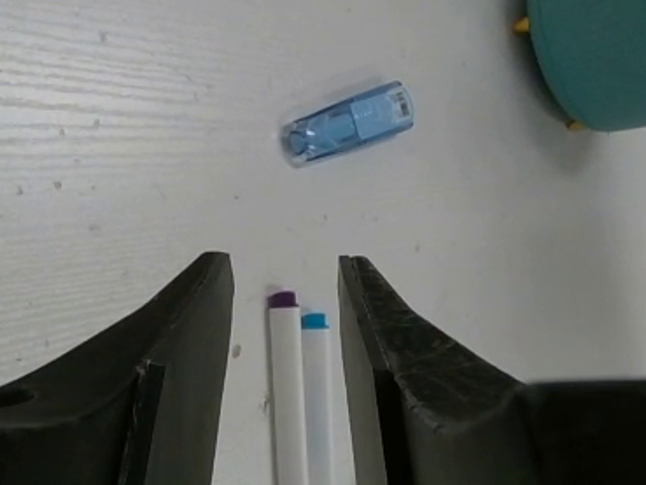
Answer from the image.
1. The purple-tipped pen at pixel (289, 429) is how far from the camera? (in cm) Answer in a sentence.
The z-distance from the camera to the purple-tipped pen at pixel (289, 429) is 29.7cm.
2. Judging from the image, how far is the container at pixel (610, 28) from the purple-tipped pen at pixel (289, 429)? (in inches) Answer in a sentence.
The straight-line distance between the container at pixel (610, 28) and the purple-tipped pen at pixel (289, 429) is 12.1in.
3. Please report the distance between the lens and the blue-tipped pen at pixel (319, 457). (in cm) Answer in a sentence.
From the viewpoint of this photo, the blue-tipped pen at pixel (319, 457) is 30.8cm away.
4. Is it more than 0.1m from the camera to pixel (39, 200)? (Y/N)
Y
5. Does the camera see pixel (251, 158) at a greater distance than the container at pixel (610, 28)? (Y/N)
N
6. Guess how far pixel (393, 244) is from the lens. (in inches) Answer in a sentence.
Looking through the camera, pixel (393, 244) is about 14.2in away.
